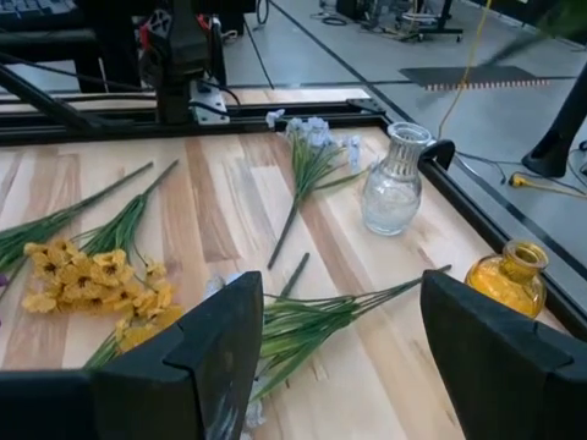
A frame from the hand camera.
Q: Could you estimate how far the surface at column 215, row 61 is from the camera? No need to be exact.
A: 604 millimetres from the camera.
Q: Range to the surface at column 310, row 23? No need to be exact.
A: Roughly 4446 millimetres.
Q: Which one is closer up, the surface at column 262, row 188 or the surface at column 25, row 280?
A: It's the surface at column 25, row 280.
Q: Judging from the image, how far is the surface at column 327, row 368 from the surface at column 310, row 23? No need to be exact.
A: ~4719 millimetres
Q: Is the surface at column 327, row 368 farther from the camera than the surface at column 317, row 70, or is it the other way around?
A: The surface at column 317, row 70 sits farther back.
